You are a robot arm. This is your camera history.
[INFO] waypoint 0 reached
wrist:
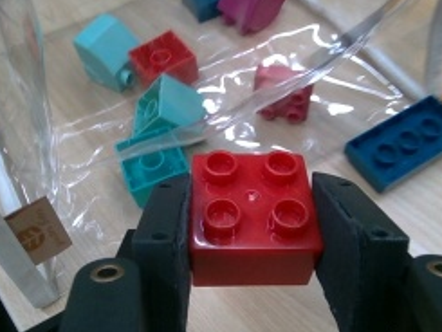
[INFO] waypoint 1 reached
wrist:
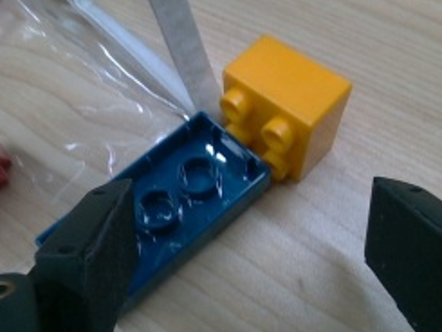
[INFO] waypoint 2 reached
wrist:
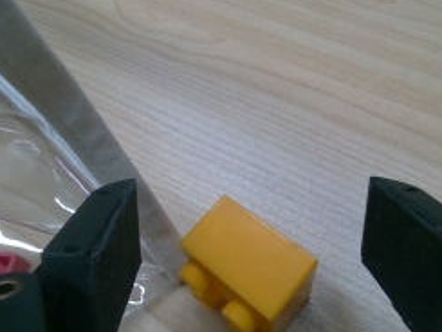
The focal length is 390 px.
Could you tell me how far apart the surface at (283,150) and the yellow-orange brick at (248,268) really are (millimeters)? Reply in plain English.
I'd say 68 mm.
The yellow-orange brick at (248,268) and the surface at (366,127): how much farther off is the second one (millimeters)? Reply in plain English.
My estimate is 58 mm.
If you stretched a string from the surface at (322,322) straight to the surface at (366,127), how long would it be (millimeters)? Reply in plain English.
approx 78 mm
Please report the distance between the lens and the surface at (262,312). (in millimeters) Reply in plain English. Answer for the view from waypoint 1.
109 mm.
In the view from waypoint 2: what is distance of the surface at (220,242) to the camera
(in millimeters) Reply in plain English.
It's about 101 mm away.
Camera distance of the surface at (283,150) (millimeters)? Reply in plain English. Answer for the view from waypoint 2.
It's roughly 154 mm from the lens.
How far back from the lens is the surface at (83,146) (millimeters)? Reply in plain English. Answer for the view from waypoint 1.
Depth: 140 mm.
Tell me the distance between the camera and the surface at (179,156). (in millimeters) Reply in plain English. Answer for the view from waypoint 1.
123 mm, roughly.
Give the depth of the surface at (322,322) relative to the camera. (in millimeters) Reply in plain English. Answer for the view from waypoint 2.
About 117 mm from the camera.
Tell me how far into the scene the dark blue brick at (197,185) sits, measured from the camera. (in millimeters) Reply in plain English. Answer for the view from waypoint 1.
I'd say 118 mm.
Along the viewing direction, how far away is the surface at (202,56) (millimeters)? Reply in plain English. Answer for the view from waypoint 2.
Roughly 189 mm from the viewpoint.
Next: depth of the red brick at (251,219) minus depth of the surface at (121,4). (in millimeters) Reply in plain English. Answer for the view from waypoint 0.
Depth difference is -214 mm.
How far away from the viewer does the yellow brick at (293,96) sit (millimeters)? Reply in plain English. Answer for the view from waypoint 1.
Its depth is about 105 mm.
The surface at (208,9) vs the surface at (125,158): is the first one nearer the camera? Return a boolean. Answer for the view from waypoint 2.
false
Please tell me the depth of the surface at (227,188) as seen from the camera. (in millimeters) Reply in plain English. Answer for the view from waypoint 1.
Close to 118 mm.
